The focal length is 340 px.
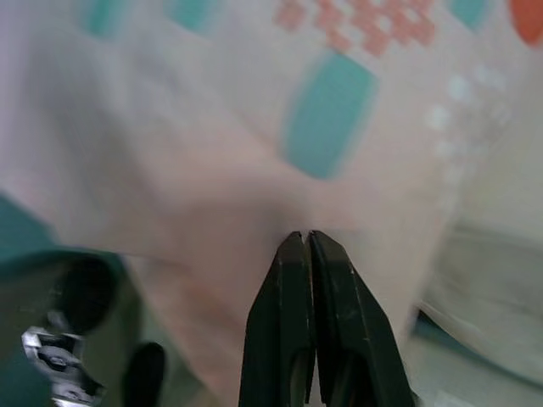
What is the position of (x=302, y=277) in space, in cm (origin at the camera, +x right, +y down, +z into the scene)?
(0.7, 1.8, 7.8)

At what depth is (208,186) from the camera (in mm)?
104

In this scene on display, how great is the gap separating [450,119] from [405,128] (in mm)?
19

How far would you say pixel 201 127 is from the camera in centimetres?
10.1

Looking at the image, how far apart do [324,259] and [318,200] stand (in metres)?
0.030

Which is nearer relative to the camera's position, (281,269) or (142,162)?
(281,269)

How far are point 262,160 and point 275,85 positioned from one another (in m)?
0.023

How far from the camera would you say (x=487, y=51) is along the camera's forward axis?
0.381 ft

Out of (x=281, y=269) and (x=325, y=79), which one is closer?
(x=281, y=269)

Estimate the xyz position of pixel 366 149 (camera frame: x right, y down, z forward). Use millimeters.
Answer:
(29, -16, 108)

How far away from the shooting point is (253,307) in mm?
74

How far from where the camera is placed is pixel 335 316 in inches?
2.74

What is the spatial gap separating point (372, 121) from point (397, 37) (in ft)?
0.088

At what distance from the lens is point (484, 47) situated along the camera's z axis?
116 millimetres

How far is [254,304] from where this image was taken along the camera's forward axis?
7.5cm

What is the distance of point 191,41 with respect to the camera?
0.097 metres

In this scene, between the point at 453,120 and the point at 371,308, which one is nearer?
the point at 371,308

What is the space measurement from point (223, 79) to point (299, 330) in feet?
0.235

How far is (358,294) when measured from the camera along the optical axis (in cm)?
7.5

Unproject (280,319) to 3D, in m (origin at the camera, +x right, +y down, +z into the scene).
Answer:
(0.001, 0.024, 0.069)

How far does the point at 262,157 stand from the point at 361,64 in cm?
4.1
